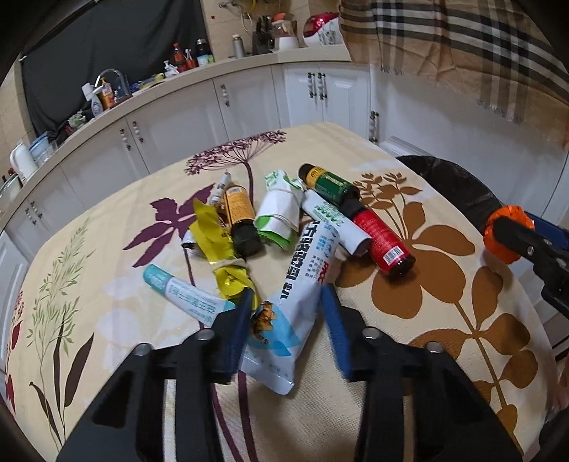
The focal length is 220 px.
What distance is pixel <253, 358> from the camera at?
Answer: Somewhere near 10.2 centimetres.
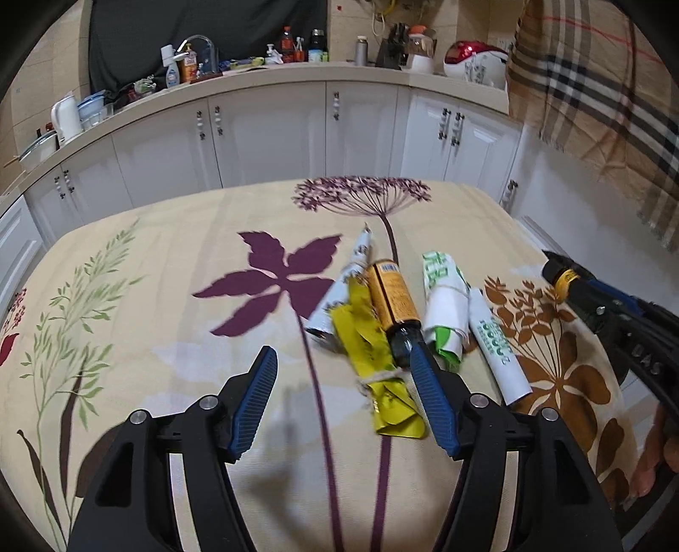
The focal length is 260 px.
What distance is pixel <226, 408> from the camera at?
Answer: Somewhere near 7.2 centimetres.
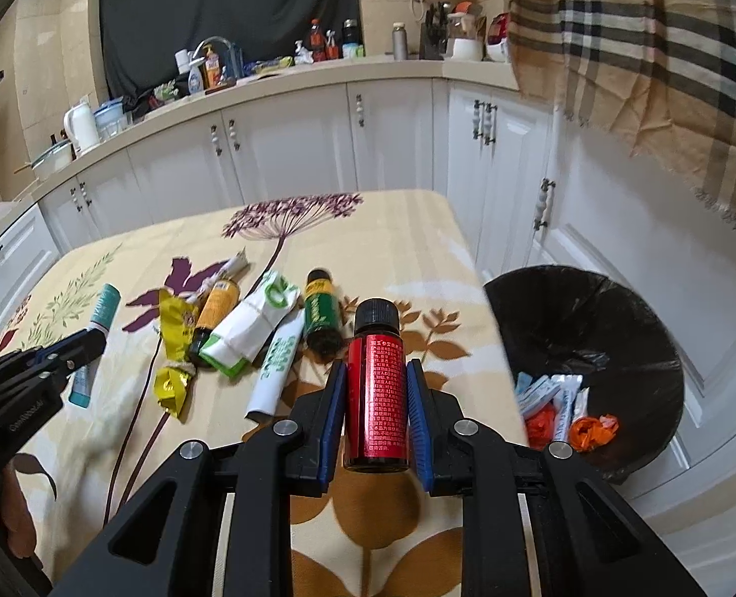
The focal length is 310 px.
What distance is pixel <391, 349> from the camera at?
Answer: Somewhere near 11.7 centimetres.
